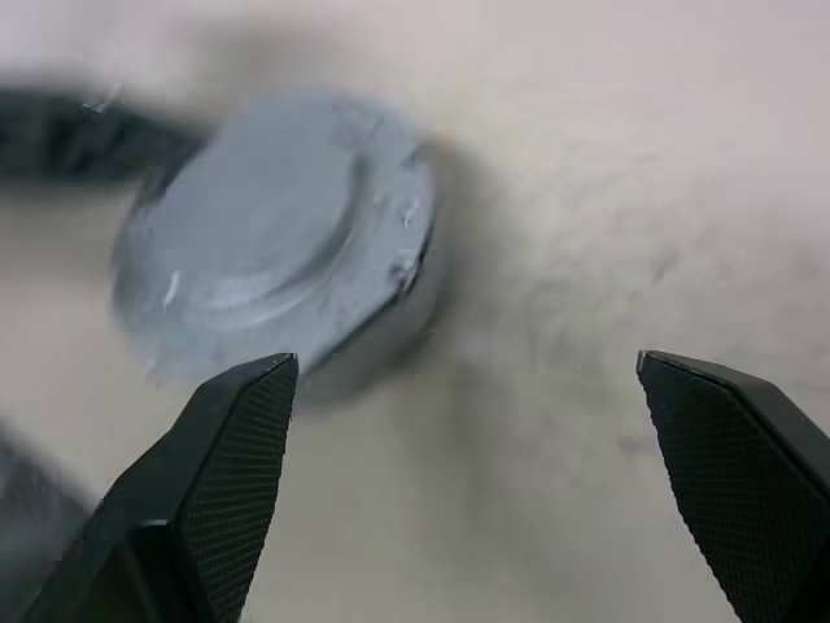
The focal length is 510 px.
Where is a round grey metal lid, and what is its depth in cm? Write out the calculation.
Position in the image: (292, 227)
Edges: (140, 349), (413, 129)
Size in the image = sqrt((413 - 140)^2 + (349 - 129)^2) = 351 px
Real size ≈ 9.1 cm
Distance from the camera = focal length * real size / size in the image = 510 * 9.1 / 351 = 13.2 cm
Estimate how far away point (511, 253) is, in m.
0.149
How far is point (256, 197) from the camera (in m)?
0.134
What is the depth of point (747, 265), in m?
0.134
